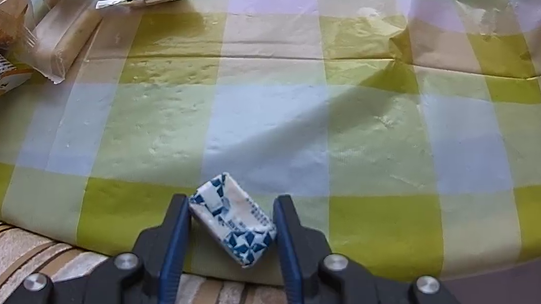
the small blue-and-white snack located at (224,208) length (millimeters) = 35
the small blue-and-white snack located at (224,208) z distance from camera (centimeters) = 11
